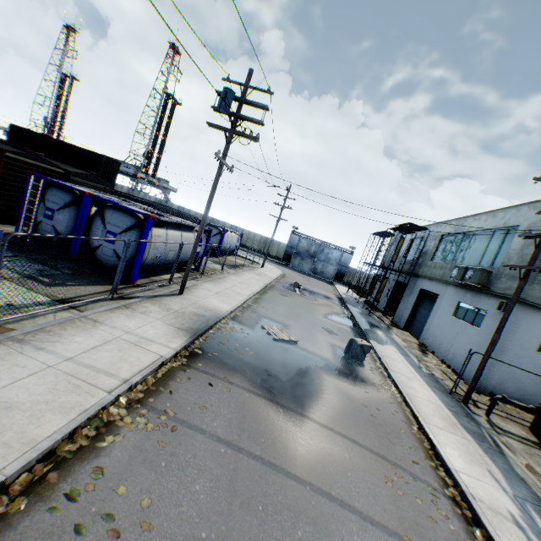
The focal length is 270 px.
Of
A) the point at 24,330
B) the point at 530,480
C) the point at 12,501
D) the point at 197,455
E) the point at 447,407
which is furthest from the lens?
the point at 447,407

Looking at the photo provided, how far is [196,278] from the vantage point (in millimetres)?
16188

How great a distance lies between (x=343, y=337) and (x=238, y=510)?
12321 mm

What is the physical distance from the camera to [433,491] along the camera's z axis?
5973 millimetres

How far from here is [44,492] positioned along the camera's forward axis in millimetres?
3504

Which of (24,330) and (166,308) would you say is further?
(166,308)

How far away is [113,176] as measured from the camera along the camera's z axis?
31062 millimetres

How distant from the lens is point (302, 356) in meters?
10.8

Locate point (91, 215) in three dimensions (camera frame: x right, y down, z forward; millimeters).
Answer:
(-7967, -2430, 12055)

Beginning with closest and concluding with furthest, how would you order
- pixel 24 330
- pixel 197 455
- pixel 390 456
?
1. pixel 197 455
2. pixel 24 330
3. pixel 390 456

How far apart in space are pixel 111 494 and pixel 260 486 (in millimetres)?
2311

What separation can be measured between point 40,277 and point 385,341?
1783cm

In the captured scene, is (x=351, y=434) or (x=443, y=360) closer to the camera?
(x=351, y=434)

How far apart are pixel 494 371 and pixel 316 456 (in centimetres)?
1235

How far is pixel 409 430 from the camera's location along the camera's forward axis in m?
8.12

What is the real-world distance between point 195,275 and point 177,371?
10.2 meters

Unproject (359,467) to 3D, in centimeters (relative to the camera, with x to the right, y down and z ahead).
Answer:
(194, 430, 590)

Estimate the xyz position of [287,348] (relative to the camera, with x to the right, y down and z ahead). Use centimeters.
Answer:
(71, 319, 1105)

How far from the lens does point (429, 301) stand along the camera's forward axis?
21.6 metres

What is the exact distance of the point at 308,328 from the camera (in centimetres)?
1487

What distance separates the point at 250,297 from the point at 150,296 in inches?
264

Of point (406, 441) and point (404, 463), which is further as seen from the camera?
point (406, 441)

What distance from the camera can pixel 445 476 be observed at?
6.57 m
